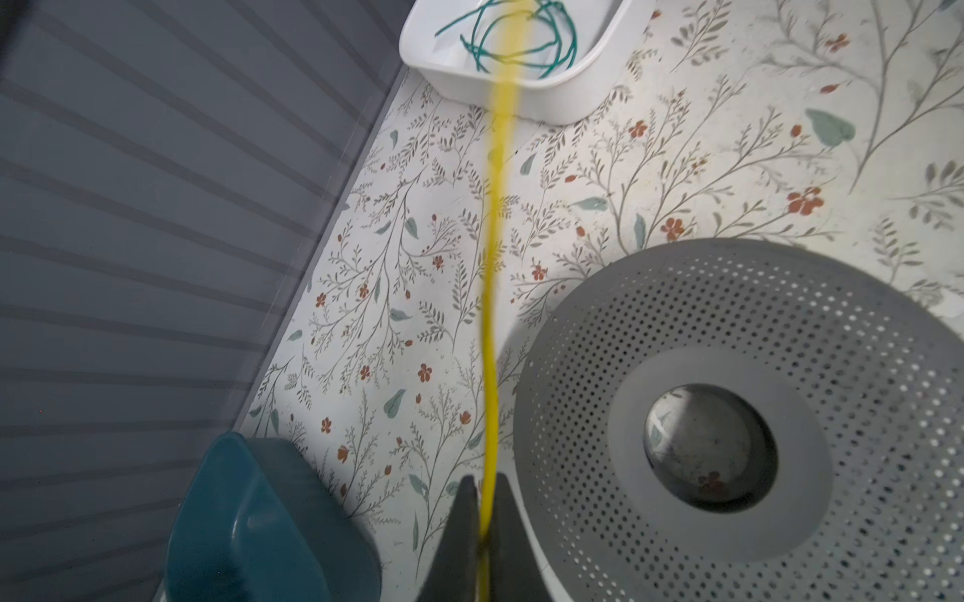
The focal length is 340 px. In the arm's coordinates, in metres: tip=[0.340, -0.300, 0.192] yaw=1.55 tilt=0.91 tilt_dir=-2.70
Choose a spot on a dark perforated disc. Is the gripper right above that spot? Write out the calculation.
Dark perforated disc: at (761, 320)
Going straight down, the gripper lands at: (579, 458)
Offset right in the picture ≈ 0.093 m
Offset up in the picture ≈ 0.060 m
Picture right, in the arm's axes = (cos(yaw), sin(yaw)) = (cos(1.55), sin(1.55)) = (0.021, 1.000)
Picture up, in the arm's axes = (-sin(yaw), cos(yaw)) = (-1.000, 0.021)
Move = offset right × picture right + offset up × picture up = 0.093 × (0.021, 1.000) + 0.060 × (-1.000, 0.021) = (-0.058, 0.094) m
New position = tip + move = (0.340, -0.300) + (-0.058, 0.094) = (0.282, -0.206) m
Distance to move = √((-0.058)² + 0.094²) = 0.110 m
Lined up (within 0.02 m)? 0.110 ≥ 0.02, so no
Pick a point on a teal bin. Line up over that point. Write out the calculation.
Teal bin: at (266, 540)
Going straight down, the gripper lands at: (579, 458)
Offset right in the picture ≈ -0.370 m
Offset up in the picture ≈ -0.098 m
Picture right, in the arm's axes = (cos(yaw), sin(yaw)) = (cos(1.55), sin(1.55)) = (0.021, 1.000)
Picture up, in the arm's axes = (-sin(yaw), cos(yaw)) = (-1.000, 0.021)
Move = offset right × picture right + offset up × picture up = -0.370 × (0.021, 1.000) + (-0.098) × (-1.000, 0.021) = (0.090, -0.372) m
New position = tip + move = (0.340, -0.300) + (0.090, -0.372) = (0.430, -0.672) m
Distance to move = √(0.090² + (-0.372)²) = 0.383 m
Lined up before the move (within 0.02 m)? 0.383 ≥ 0.02, so no
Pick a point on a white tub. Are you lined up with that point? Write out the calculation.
White tub: at (557, 99)
Going straight down, the gripper lands at: (579, 458)
Offset right in the picture ≈ 0.002 m
Offset up in the picture ≈ 0.252 m
Picture right, in the arm's axes = (cos(yaw), sin(yaw)) = (cos(1.55), sin(1.55)) = (0.021, 1.000)
Picture up, in the arm's axes = (-sin(yaw), cos(yaw)) = (-1.000, 0.021)
Move = offset right × picture right + offset up × picture up = 0.002 × (0.021, 1.000) + 0.252 × (-1.000, 0.021) = (-0.252, 0.007) m
New position = tip + move = (0.340, -0.300) + (-0.252, 0.007) = (0.088, -0.293) m
Distance to move = √((-0.252)² + 0.007²) = 0.252 m
Lined up (within 0.02 m)? 0.252 ≥ 0.02, so no
